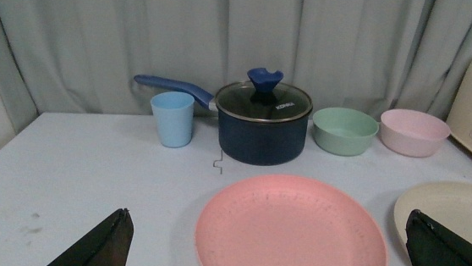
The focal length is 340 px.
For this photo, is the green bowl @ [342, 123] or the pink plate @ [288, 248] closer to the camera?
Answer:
The nearer one is the pink plate.
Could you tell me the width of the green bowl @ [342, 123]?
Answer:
Best guess: 11.3 centimetres.
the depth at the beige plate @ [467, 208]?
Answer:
That's 48.2 centimetres.
